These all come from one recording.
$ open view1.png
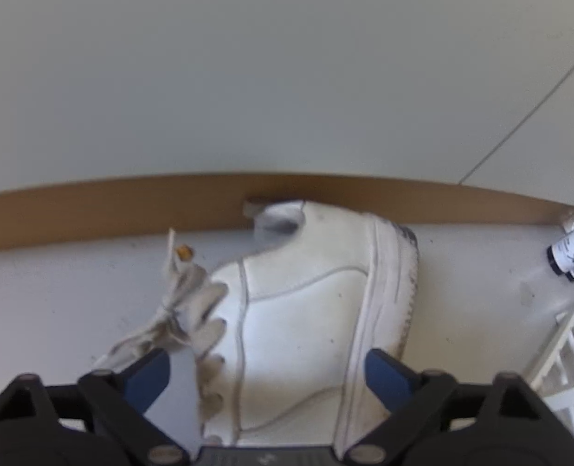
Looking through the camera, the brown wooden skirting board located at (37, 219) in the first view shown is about 0.152 meters away.
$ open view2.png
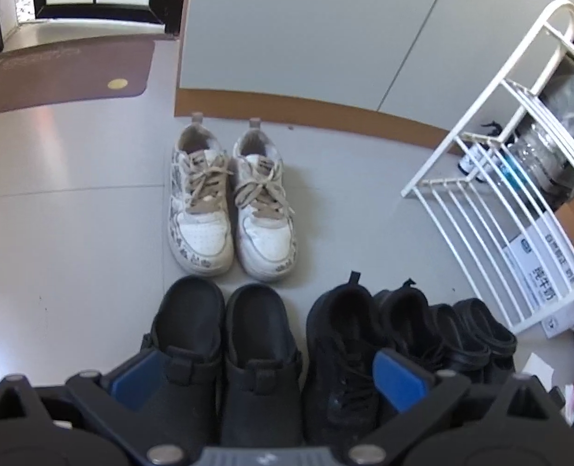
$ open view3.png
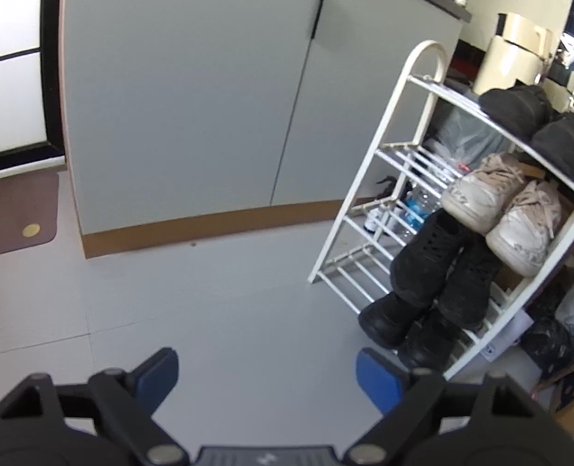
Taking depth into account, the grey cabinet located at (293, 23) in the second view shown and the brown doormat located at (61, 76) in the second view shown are 0.701 meters apart.
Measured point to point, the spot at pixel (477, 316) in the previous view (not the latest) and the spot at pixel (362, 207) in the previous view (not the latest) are 0.346 meters apart.
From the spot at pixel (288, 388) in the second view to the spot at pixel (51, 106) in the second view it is 0.879 meters.
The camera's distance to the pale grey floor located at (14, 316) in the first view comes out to 0.172 meters.
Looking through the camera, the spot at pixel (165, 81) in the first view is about 0.107 meters away.
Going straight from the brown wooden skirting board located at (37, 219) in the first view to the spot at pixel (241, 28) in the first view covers 0.144 meters.
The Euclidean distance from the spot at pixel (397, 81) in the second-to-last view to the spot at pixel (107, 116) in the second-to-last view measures 0.717 meters.
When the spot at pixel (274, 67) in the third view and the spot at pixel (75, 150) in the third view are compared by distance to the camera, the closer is the spot at pixel (75, 150) in the third view.
